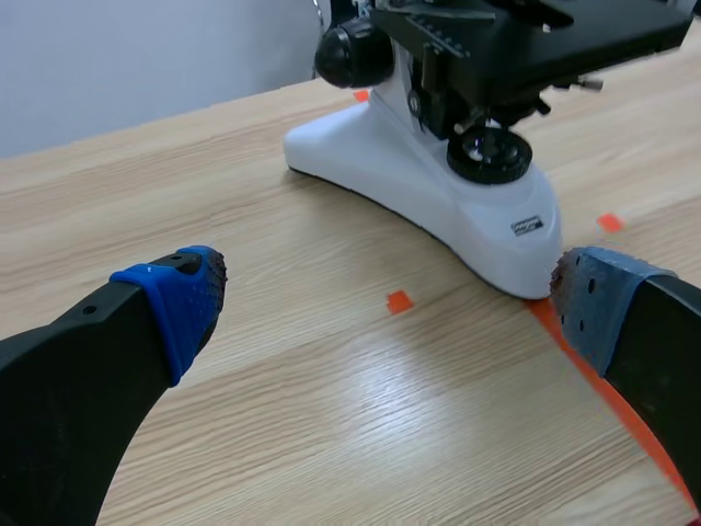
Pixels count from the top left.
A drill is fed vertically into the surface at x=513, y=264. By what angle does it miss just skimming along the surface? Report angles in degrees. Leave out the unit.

24

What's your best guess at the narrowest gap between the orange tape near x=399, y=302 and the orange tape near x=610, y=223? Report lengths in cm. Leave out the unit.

19.5

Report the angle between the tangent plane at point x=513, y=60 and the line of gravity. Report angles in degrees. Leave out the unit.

87

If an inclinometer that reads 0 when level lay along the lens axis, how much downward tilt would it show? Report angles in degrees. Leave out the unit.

49

